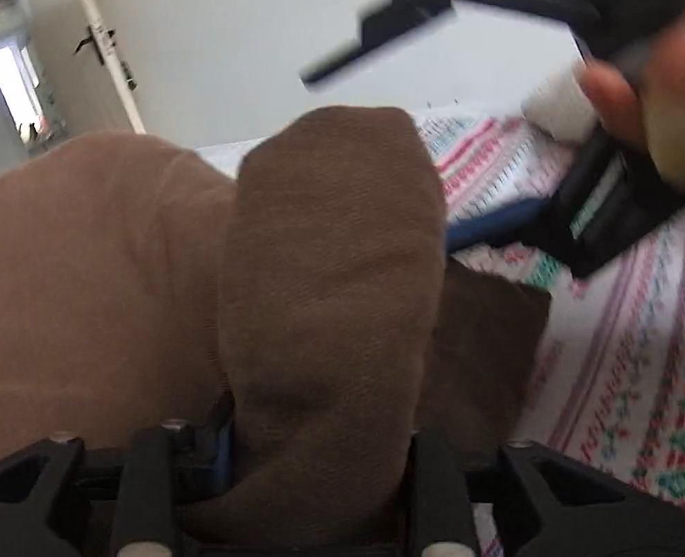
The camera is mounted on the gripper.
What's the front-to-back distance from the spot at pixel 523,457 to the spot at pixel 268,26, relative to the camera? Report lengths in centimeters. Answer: 131 cm
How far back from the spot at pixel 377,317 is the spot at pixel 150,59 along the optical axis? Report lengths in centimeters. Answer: 162 cm
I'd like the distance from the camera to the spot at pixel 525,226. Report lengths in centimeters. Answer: 21 cm
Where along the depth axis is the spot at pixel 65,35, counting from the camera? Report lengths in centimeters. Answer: 185 cm
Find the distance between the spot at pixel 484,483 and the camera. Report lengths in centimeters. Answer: 10 cm
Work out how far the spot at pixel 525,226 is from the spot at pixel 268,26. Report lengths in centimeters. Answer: 142 cm
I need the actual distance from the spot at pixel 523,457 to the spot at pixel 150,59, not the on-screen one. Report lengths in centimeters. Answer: 198 cm
